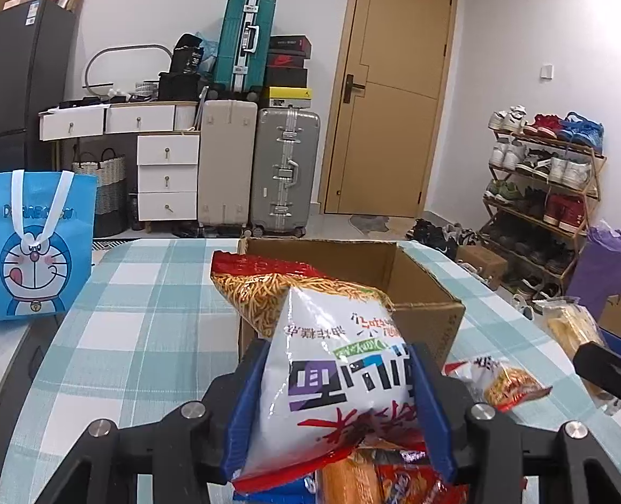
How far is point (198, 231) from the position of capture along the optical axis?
1.870 m

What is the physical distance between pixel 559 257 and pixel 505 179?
24.47 inches

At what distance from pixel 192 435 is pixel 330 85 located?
2.473m

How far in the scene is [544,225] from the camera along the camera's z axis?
1367 mm

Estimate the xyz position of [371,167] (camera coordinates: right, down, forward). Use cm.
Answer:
(47.7, -67.6, 254.4)

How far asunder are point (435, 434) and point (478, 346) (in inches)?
15.80

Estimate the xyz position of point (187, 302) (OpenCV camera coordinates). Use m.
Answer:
(-0.177, 0.071, 0.446)

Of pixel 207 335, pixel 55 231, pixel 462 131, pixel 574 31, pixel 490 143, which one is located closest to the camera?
pixel 207 335

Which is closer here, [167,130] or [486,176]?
[167,130]

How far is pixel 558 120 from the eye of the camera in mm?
1283

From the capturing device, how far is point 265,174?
1.829m

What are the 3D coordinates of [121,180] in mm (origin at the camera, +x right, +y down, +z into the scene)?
(-1128, -426, 1694)

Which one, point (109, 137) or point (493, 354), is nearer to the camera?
point (493, 354)

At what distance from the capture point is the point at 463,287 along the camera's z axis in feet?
1.880

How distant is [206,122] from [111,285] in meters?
1.412

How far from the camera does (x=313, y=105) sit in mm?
2224

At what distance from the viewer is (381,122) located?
2.411 m

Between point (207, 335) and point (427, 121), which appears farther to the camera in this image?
point (427, 121)

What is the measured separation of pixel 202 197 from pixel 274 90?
749 millimetres

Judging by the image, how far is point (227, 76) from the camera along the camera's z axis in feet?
5.248

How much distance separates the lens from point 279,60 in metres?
1.735

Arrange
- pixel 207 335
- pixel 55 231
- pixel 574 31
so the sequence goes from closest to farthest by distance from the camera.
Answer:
pixel 207 335, pixel 55 231, pixel 574 31

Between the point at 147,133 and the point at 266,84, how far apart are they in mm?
736
